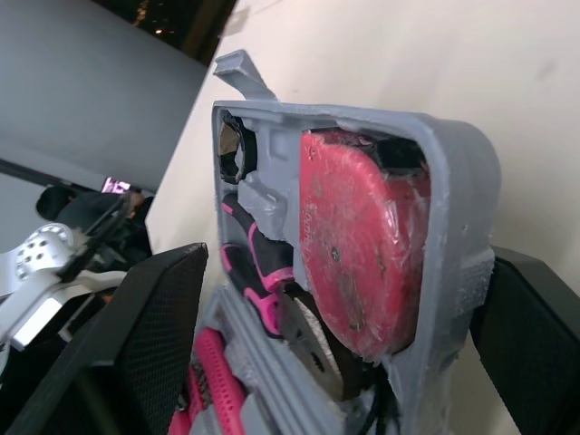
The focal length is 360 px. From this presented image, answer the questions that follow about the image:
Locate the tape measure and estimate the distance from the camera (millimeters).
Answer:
[352,244], 81 millimeters

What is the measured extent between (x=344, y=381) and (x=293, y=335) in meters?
0.031

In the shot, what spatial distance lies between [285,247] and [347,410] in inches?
2.48

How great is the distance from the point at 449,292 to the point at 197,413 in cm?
22.2

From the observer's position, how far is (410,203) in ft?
0.226

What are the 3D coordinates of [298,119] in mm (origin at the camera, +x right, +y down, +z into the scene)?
(3, -32, 117)

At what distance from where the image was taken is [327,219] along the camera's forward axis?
0.092 meters

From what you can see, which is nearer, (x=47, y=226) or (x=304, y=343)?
(x=304, y=343)

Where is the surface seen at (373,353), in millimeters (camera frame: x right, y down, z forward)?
(19, 32, 82)

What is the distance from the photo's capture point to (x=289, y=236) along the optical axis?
0.137 meters

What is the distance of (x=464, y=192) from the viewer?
6.3 cm

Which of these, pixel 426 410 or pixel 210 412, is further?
pixel 210 412

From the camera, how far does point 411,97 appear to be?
0.617ft

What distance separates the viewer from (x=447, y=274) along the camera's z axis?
0.065 m

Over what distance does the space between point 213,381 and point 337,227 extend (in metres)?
0.186

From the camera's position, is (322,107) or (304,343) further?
(304,343)

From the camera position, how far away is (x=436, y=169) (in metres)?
0.061

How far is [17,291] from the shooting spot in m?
0.209
